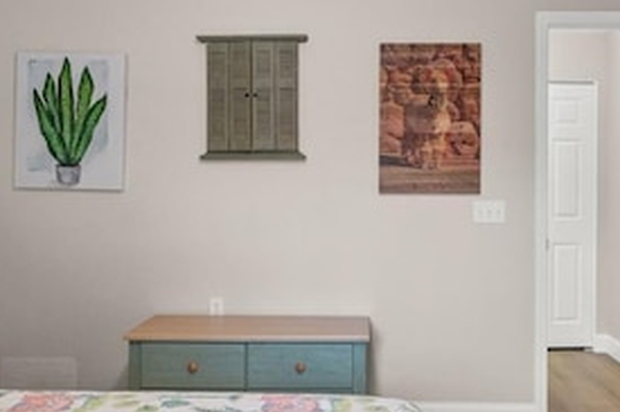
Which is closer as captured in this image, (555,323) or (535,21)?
(535,21)

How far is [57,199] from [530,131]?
252 cm

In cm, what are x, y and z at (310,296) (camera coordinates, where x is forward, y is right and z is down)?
(339, 1, 47)

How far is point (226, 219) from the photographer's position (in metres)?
3.45

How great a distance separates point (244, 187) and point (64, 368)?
4.37 ft

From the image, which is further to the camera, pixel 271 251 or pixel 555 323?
pixel 555 323

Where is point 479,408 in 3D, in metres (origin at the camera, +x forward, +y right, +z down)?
(3.30, 0.89, 1.05)

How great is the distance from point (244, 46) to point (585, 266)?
3254 millimetres

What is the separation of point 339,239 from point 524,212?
3.20ft

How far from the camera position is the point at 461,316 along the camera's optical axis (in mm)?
3319

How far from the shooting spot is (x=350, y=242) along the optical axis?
3.38m

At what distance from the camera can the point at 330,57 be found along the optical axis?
3.35 metres

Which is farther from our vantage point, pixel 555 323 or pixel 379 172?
pixel 555 323

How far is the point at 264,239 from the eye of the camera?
342 centimetres

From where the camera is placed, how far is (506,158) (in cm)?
327

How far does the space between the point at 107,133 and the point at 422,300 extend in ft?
6.14

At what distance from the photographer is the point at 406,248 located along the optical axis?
11.0ft

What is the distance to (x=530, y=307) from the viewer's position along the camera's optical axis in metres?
3.28

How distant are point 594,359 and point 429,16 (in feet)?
9.76

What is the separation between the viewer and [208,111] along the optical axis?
3436 mm

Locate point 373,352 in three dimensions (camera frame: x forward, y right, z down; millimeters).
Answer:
(3358, 342, 759)
